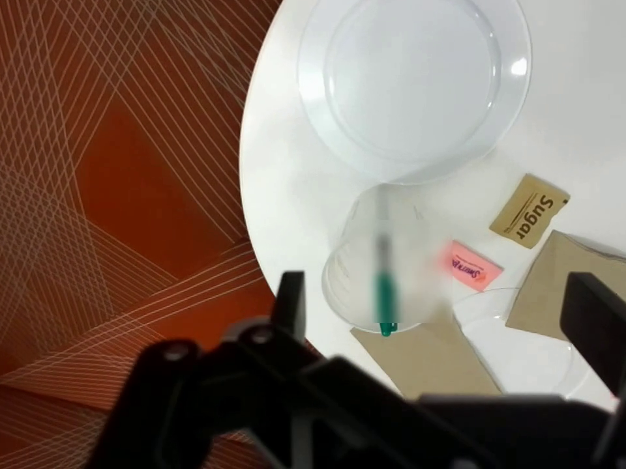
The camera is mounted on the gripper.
nearer of the point at (396, 54) and the point at (291, 265) ... the point at (396, 54)
distance the point at (543, 253) to the point at (291, 265) ... 10.0in
straight-line distance the point at (587, 232) to the point at (396, 54) ... 9.6in
measured depth of the point at (482, 94) ... 15.4in
depth to the point at (543, 253) ... 17.6in
farther from viewpoint the point at (86, 31) vs the point at (587, 232) ... the point at (86, 31)
spatial distance the point at (383, 111) to the point at (86, 31) ... 21.4in
